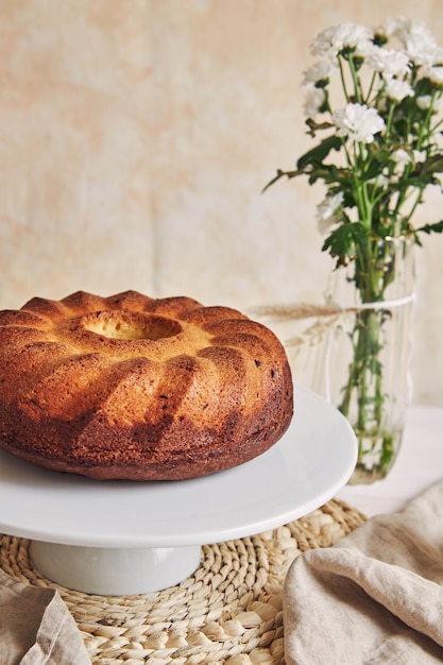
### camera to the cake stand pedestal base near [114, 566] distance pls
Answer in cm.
95.3 centimeters.

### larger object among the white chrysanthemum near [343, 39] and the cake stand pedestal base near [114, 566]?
The cake stand pedestal base.

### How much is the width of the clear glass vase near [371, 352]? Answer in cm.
7.8 centimeters.

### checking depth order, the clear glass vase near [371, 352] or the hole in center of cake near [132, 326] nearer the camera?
The hole in center of cake.

